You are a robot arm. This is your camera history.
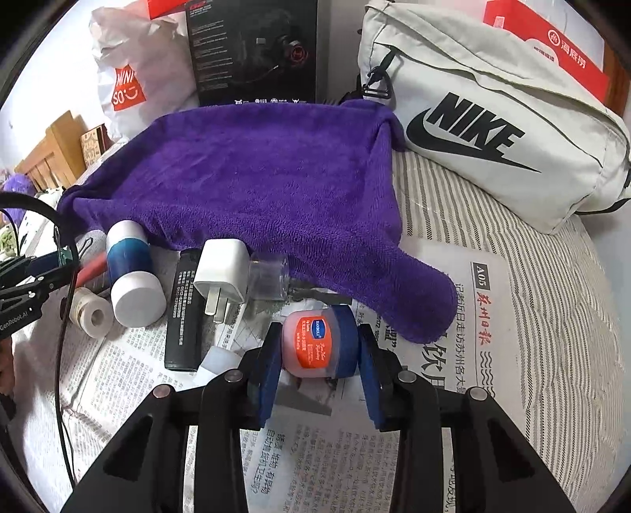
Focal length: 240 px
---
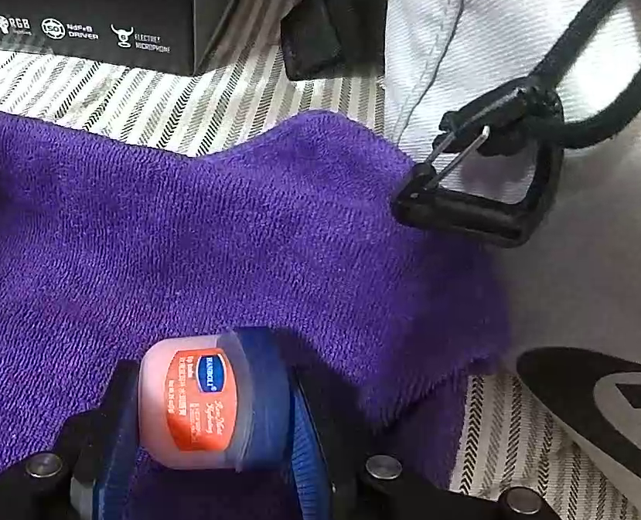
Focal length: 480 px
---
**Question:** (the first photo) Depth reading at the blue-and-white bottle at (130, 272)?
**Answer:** About 4 inches

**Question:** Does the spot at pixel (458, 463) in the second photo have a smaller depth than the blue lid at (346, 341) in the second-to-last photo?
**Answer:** No

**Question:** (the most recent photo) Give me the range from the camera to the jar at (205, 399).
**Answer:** About 4 inches

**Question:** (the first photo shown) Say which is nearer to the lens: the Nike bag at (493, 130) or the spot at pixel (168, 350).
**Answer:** The spot at pixel (168, 350)

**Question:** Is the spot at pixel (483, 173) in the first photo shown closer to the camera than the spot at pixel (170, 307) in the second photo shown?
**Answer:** No

